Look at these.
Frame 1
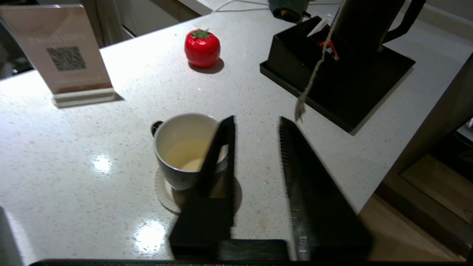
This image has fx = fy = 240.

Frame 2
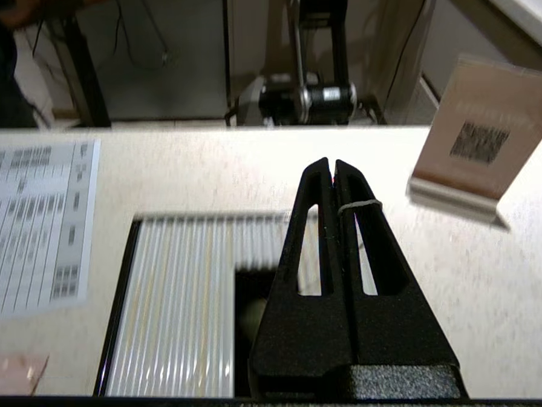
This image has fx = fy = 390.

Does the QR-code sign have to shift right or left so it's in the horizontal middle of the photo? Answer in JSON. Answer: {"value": "left"}
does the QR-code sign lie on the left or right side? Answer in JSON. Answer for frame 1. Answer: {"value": "left"}
